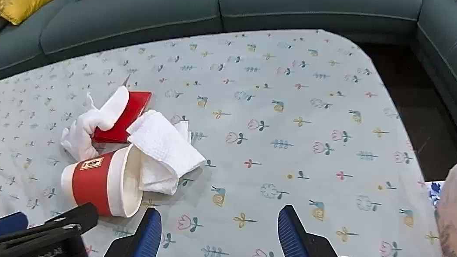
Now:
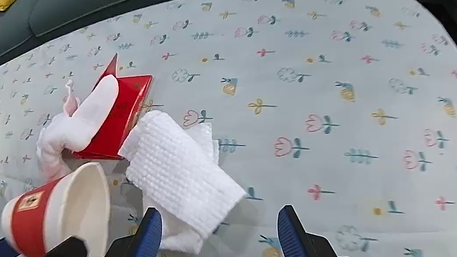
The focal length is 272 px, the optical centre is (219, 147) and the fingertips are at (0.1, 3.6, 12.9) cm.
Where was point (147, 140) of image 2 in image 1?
[149, 123]
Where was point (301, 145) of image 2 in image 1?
[243, 137]
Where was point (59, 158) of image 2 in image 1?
[90, 137]
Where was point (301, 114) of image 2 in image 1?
[245, 119]
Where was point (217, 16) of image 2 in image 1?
[199, 55]
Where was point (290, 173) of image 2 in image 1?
[234, 153]
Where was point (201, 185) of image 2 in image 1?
[178, 151]
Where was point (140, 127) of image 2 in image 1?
[145, 116]
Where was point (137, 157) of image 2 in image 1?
[141, 132]
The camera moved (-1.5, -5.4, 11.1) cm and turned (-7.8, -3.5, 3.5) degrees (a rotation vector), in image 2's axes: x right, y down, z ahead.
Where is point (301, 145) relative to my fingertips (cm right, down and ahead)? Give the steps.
Same point in image 1: (243, 137)
Lens distortion: small
Corrected for the turn = (243, 137) rotated by (7.8, 3.5, -3.5) degrees = (259, 97)
Parallax in y = 97 - 145 = -48 px
Pixels from centre = 97 - 147 = -50 px
Depth = (focal length * move down - pixels from centre * move ahead) / parallax = (272 * (-5.4) - (-50) * 11.1) / (-48) = (-1468.8 - (-555)) / (-48) = -913.8 / (-48) = 19.0 cm
Right of the camera ~ 6.0 cm
Down from the camera ~ -0.1 cm
From the fingertips = (right, down, depth) - fingertips = (6.0, -0.1, 19.0) - (0.1, 3.6, 12.9) = (5.9, -3.7, 6.1) cm
Between the fingers? no
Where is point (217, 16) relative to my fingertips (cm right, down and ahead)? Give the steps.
Same point in image 1: (199, 55)
Lens distortion: too large to triangulate
Depth ~ 27.9 cm
Right of the camera ~ -0.3 cm
Down from the camera ~ -14.7 cm
From the fingertips = (right, down, depth) - fingertips = (-0.3, -14.7, 27.9) - (0.1, 3.6, 12.9) = (-0.4, -18.3, 15.0) cm
Between the fingers? no
